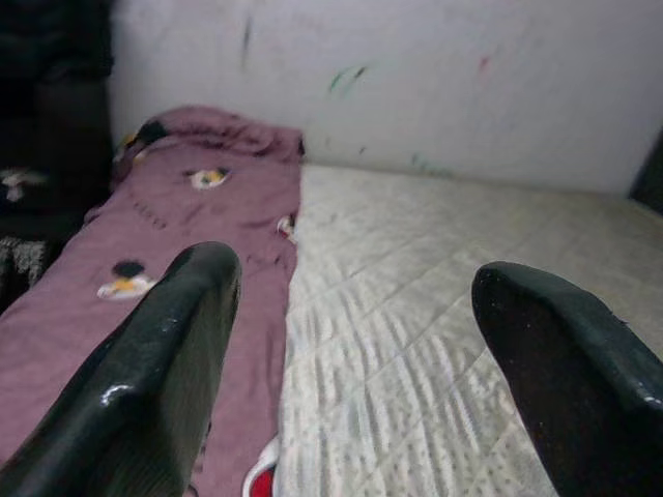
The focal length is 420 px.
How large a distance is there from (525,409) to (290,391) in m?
0.55

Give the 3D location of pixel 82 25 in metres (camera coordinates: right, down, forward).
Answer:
(-0.539, -0.482, 0.899)

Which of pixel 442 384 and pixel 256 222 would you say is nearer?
pixel 442 384

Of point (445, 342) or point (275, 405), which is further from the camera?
point (445, 342)

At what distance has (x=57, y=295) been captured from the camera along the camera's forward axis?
67.2cm

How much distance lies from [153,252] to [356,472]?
21.52 inches

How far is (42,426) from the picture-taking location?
5.4 centimetres

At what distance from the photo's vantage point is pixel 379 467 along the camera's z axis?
517 mm

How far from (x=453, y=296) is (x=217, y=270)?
813 millimetres

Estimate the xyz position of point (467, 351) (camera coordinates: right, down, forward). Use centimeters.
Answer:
(22.8, 17.4, 71.9)

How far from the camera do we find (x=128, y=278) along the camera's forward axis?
28.94 inches

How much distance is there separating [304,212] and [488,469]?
0.71m

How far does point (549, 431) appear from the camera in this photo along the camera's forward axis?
0.07 meters

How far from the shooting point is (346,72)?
50.85 inches

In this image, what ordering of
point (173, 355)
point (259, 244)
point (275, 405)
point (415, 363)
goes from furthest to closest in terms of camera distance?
1. point (259, 244)
2. point (415, 363)
3. point (275, 405)
4. point (173, 355)

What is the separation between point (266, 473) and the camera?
0.46m

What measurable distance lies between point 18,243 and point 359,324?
81.5 centimetres

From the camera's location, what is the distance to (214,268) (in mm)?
87

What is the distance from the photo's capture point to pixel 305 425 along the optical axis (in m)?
0.55

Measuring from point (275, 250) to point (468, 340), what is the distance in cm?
41.3

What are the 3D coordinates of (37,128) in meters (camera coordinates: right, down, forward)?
(-0.658, -0.270, 0.933)

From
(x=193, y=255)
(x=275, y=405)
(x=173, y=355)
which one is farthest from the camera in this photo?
(x=275, y=405)

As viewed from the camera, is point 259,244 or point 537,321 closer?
point 537,321
